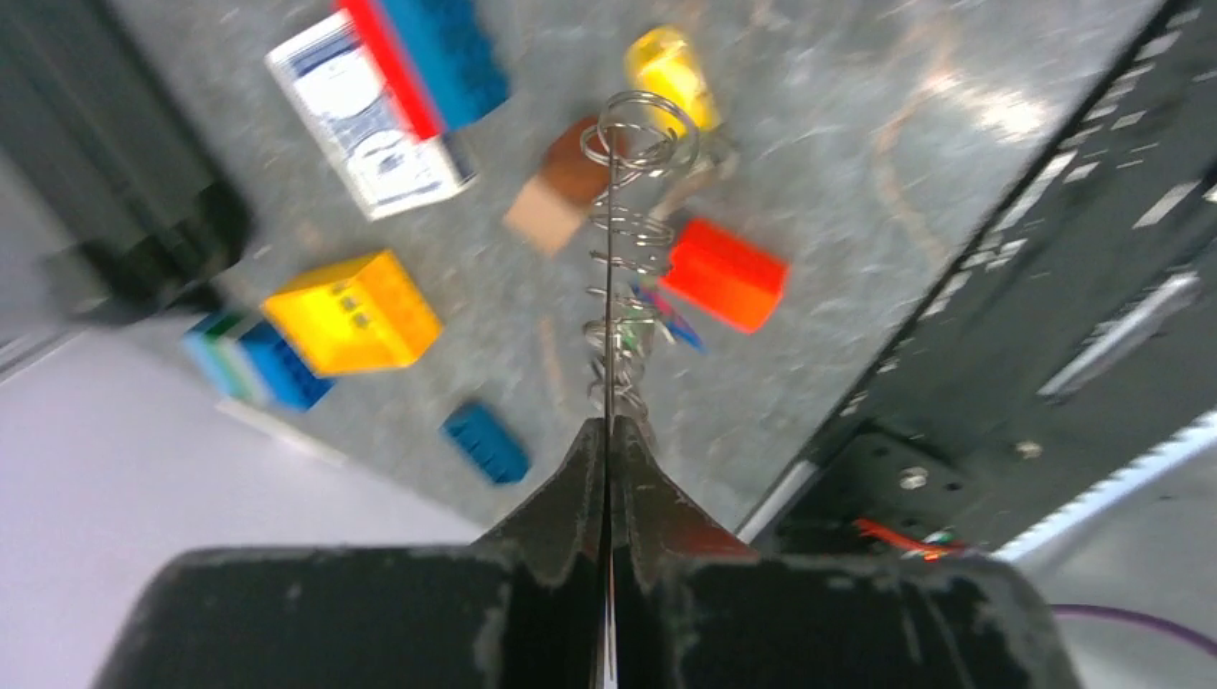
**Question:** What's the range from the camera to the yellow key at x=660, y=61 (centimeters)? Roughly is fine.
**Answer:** around 24 centimeters

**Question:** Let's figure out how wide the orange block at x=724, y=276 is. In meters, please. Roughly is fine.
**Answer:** around 0.05 meters

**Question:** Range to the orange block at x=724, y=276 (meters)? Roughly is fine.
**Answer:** around 0.27 meters

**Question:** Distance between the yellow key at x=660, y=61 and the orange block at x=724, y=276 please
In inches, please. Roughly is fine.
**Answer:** around 4 inches

